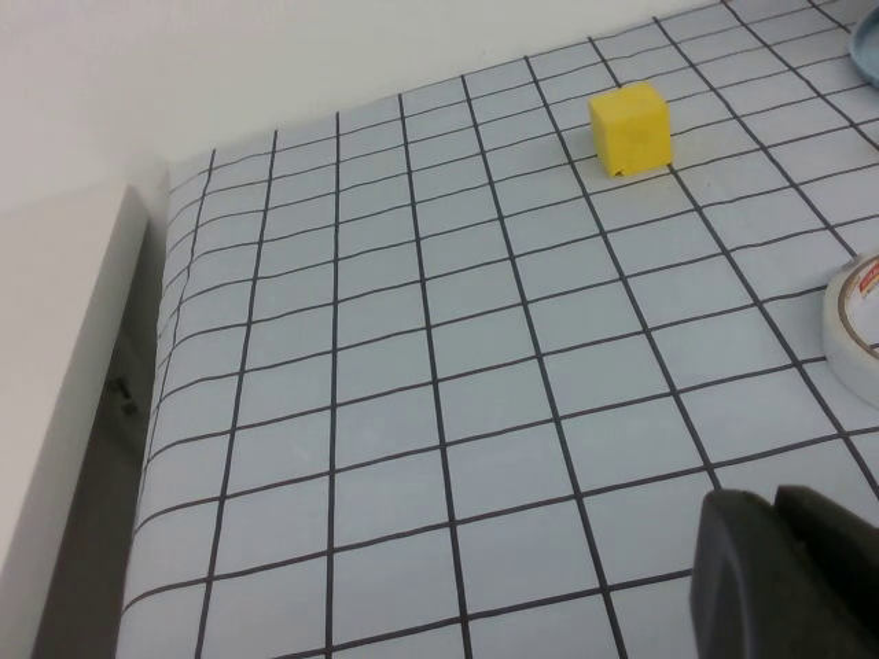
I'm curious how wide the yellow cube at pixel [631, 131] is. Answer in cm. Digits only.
4.1
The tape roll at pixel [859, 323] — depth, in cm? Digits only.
33.9
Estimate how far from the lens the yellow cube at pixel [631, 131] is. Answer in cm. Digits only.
44.8
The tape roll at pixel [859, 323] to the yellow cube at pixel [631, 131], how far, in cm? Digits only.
16.5
